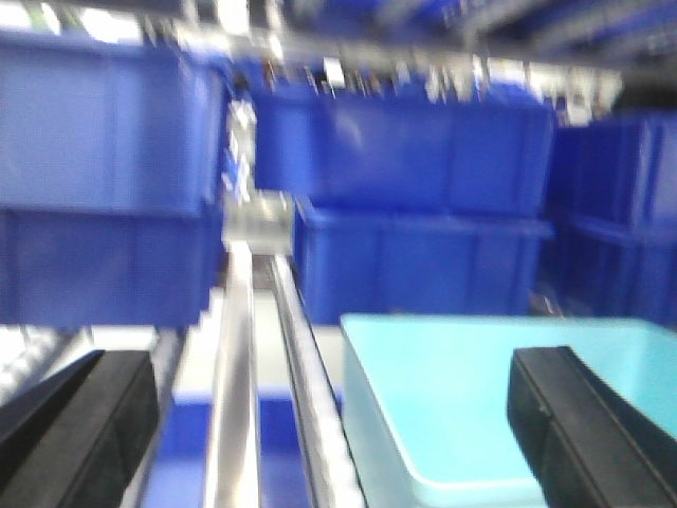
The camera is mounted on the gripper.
At which pixel can you see a light blue bin, and how far away, in cm? Answer in JSON. Answer: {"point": [498, 407], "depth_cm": 51.4}
What distance is the spot at pixel (x=268, y=185) from the camera at (cm)? Answer in JSON. Answer: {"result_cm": 77.5}
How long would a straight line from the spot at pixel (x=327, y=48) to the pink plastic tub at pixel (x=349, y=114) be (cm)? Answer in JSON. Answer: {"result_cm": null}
